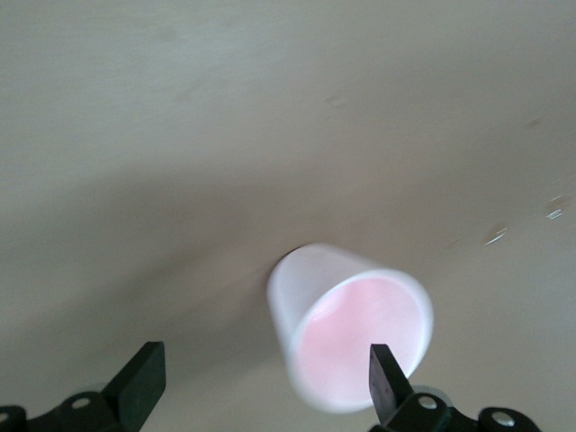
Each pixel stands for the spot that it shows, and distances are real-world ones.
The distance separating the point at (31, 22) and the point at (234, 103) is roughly ten centimetres.
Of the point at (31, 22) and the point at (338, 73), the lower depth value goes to the point at (31, 22).
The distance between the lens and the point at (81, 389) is twenty-one centimetres.
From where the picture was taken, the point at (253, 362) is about twenty-five centimetres away.
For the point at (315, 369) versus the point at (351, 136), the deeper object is the point at (351, 136).
